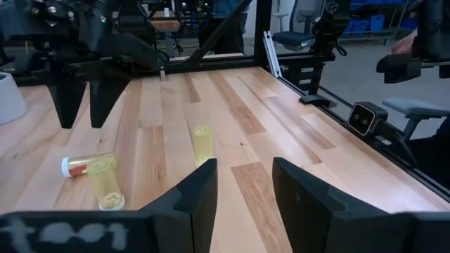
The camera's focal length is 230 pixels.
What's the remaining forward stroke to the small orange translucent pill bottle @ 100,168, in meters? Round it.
0.11 meters
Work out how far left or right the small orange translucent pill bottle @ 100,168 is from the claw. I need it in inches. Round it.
5 inches left
